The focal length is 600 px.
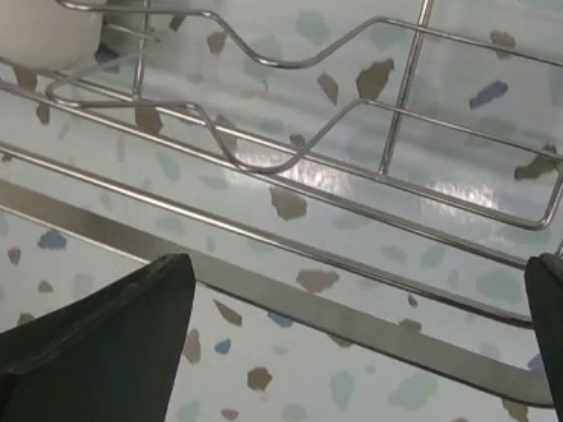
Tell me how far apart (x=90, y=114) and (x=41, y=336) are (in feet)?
0.713

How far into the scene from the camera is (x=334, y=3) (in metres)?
0.236

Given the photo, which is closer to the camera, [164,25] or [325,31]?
[325,31]

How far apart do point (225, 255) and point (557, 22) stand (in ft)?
0.591

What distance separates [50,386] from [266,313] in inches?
8.25

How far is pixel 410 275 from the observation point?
0.259 m

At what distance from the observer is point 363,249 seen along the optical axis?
265 millimetres

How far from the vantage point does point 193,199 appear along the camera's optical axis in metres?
0.293

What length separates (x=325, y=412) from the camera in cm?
30.1

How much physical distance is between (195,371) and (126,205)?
0.094m

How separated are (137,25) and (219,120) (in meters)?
0.056

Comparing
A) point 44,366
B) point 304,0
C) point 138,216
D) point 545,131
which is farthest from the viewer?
point 138,216

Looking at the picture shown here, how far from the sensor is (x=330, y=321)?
0.930ft

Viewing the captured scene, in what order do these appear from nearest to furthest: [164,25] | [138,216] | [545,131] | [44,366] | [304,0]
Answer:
1. [44,366]
2. [545,131]
3. [304,0]
4. [164,25]
5. [138,216]

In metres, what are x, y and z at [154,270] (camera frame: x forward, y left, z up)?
(0.132, 0.027, -0.013)

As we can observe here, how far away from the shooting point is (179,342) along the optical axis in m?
0.145

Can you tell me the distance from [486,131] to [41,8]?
17.5 centimetres

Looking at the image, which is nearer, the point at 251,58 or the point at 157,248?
the point at 251,58

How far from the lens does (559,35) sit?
206 mm

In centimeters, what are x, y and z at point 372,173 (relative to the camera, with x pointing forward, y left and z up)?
(25.2, -3.9, 1.6)

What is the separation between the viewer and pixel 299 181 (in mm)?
268

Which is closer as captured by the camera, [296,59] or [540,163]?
[540,163]

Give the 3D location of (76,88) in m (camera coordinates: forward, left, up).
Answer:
(0.299, 0.097, 0.059)
